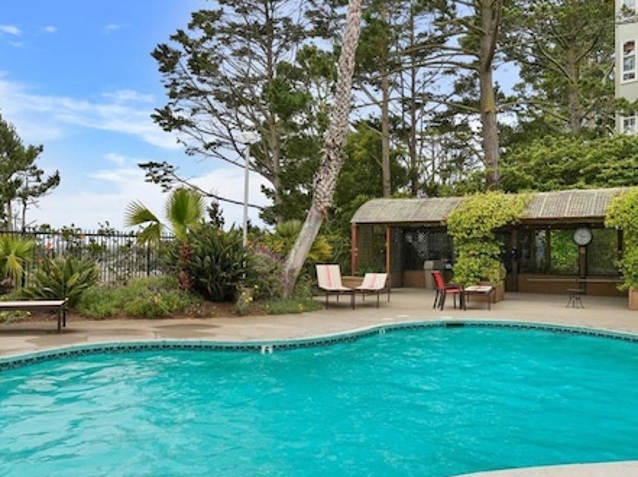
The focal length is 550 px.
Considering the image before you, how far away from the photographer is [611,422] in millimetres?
5204

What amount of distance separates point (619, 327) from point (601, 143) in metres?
10.9

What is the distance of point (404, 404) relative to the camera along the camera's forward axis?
5840 millimetres

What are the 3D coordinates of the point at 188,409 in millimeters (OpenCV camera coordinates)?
(-1322, 1743, 5593)

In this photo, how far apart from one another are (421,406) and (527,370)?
2250 millimetres

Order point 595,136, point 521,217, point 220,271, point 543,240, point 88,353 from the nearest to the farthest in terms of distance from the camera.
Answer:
1. point 88,353
2. point 220,271
3. point 521,217
4. point 543,240
5. point 595,136

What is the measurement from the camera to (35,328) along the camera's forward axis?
353 inches

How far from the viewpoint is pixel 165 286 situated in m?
11.5

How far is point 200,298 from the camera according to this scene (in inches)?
451

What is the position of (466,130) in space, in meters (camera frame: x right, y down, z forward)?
(7.02, -5.12, 26.20)

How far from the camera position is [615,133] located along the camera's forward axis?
19.9 meters

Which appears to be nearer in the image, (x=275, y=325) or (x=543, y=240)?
(x=275, y=325)

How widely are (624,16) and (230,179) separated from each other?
1695 cm

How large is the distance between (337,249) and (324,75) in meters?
5.42

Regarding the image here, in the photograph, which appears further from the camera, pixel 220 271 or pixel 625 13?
pixel 625 13

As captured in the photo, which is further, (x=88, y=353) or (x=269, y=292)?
(x=269, y=292)

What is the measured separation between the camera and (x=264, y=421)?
17.4 ft

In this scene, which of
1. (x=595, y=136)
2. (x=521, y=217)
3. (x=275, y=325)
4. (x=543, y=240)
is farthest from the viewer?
(x=595, y=136)

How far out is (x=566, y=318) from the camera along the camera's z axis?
1061 centimetres

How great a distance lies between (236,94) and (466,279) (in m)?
14.6

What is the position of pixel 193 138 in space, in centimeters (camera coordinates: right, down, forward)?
(-565, -451, 2489)

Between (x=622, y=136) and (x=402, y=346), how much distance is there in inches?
532

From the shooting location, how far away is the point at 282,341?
8223 mm
